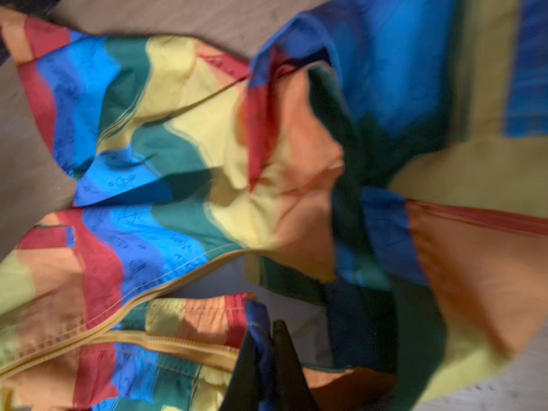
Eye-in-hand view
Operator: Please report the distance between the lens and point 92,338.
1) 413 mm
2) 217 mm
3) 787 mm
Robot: 2)
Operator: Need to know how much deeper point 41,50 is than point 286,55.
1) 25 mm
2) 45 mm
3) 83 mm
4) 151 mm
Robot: 4)
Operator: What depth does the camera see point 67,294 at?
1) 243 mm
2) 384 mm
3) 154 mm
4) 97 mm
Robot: 1)
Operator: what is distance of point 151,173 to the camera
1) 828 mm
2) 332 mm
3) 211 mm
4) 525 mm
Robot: 3)
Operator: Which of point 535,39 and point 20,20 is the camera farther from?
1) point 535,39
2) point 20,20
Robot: 2)
